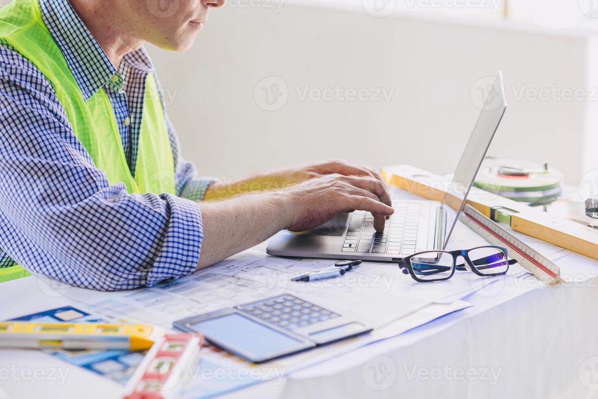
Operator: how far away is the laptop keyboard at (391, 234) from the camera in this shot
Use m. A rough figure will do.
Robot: 1.14m
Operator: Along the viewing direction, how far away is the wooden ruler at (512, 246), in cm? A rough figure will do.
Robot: 108cm
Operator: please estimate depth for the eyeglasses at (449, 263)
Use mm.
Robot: 1034mm
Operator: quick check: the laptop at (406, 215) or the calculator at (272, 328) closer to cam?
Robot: The calculator
